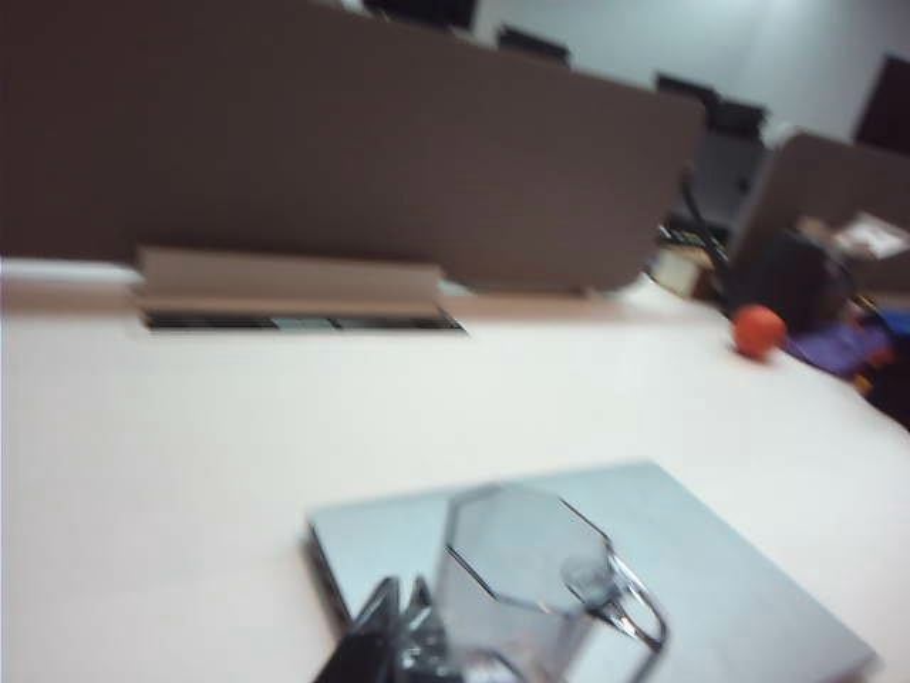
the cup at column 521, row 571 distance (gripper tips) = 19.9 cm
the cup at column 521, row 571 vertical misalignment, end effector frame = 14.4 cm down
